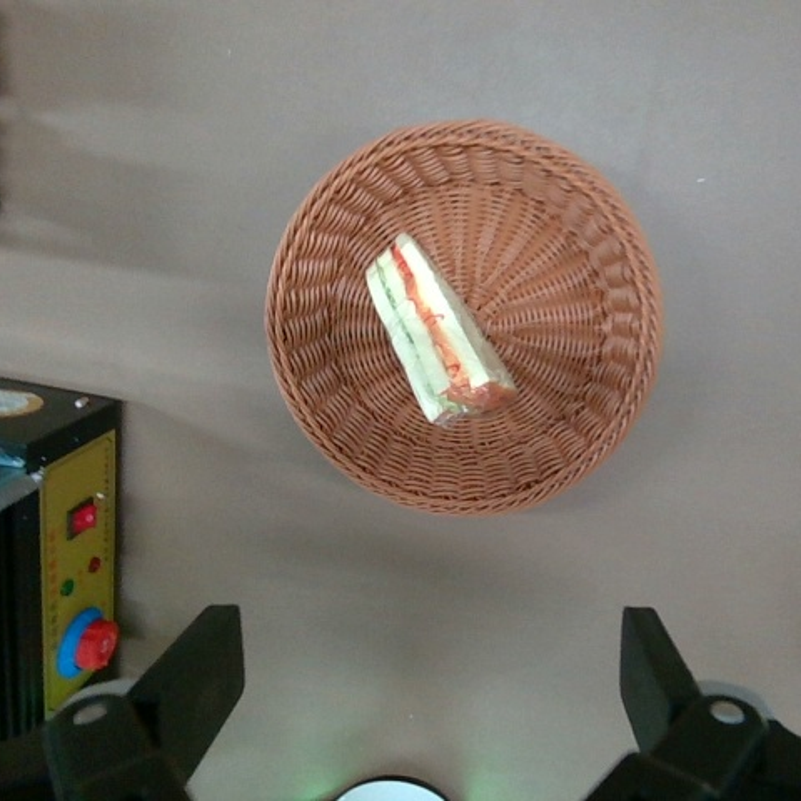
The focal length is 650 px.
Prompt: The basket near (579, 251) stays put; if you carried the sandwich near (436, 334) there, would you move it right or left across the image? Format: JSON
Response: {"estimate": "right"}

Prompt: With this view, which vertical direction should the gripper go to line up with the basket near (579, 251)? Format: JSON
Response: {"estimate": "up"}

Prompt: Would the fingertips end up beyond the basket near (579, 251) if the gripper moved forward exactly 60 centimetres? Format: JSON
Response: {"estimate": true}

